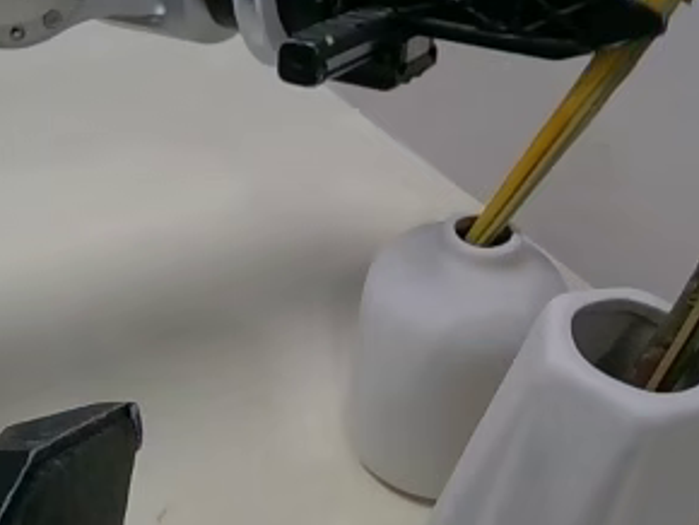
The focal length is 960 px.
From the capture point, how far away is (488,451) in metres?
0.21

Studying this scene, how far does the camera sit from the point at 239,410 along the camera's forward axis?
1.138 ft

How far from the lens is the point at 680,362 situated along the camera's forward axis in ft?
0.62

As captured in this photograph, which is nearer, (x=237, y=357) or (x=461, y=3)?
(x=461, y=3)

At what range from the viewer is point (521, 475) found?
202mm

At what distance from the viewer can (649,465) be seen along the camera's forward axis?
7.23 inches

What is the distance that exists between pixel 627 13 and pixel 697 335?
107 millimetres

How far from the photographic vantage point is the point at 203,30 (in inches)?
12.59

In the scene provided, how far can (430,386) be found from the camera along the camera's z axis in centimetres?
29.9

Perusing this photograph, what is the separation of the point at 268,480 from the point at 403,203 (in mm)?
203

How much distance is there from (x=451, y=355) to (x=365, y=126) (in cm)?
27.4

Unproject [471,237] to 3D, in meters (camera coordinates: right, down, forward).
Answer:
(0.038, -0.007, 0.298)

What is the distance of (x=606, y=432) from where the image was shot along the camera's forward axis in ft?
0.61

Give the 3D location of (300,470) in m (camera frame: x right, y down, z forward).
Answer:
(-0.017, 0.072, 0.324)

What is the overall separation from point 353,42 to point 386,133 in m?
0.27

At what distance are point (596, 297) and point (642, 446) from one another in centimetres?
3.4

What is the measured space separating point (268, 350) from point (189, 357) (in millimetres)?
32

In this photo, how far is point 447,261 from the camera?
295 mm

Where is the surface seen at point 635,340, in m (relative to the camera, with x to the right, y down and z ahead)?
(0.061, 0.017, 0.203)
